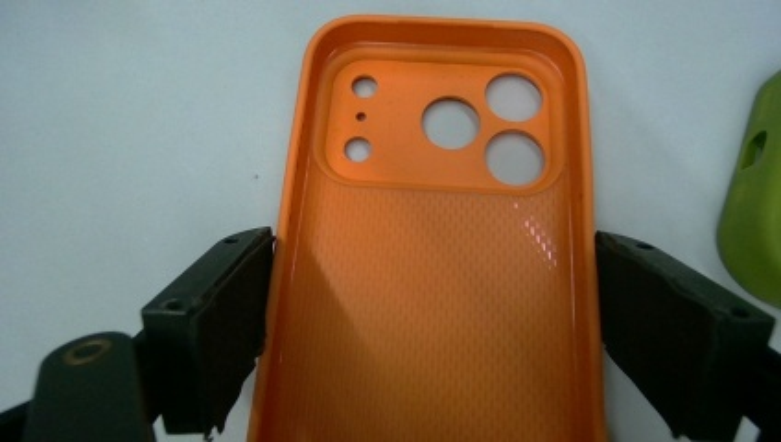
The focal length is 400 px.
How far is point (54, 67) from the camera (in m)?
0.13
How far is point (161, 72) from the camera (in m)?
0.13
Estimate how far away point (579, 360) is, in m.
0.08
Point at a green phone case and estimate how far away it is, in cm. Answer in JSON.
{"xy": [750, 225], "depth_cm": 9.8}
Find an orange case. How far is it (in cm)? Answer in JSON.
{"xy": [431, 345], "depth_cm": 8.7}
